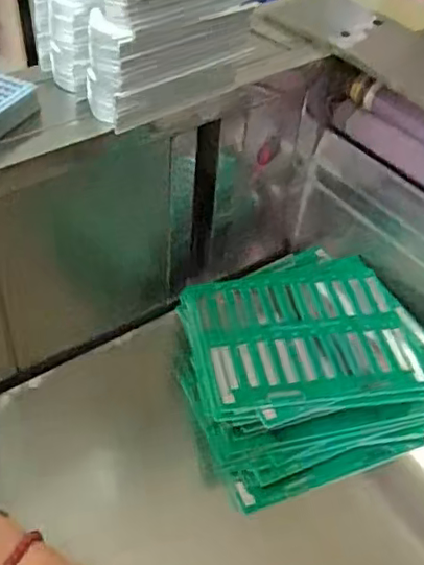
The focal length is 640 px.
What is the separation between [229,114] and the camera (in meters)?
0.622

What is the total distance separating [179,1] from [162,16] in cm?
1.8

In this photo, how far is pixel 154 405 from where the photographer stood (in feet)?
2.883

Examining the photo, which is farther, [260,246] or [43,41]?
[260,246]

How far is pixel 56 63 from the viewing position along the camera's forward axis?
0.579 m

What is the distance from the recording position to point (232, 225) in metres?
0.800

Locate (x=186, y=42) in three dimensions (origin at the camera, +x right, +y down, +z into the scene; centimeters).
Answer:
(-2.1, -19.7, 50.9)

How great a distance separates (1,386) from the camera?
0.696m

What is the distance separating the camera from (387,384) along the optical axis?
0.646 m

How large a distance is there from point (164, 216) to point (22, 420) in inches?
14.03

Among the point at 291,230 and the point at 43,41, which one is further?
the point at 291,230

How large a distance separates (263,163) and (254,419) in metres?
0.276

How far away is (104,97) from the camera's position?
1.740ft

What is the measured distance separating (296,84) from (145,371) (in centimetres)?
40.9

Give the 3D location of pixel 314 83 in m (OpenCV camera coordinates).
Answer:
(0.111, -0.216, 0.688)

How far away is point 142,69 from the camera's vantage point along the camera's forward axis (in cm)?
49.1

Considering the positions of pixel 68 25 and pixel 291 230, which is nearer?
pixel 68 25

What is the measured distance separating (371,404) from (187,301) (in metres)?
0.212

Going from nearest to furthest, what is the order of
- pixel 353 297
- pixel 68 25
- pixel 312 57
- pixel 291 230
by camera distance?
1. pixel 68 25
2. pixel 312 57
3. pixel 353 297
4. pixel 291 230

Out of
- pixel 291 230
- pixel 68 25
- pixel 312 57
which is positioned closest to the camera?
pixel 68 25

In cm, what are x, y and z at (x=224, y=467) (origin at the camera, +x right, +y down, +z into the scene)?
(1.0, 18.1, 66.4)

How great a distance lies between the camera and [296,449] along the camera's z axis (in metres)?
0.650

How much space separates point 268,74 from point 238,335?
0.889 feet
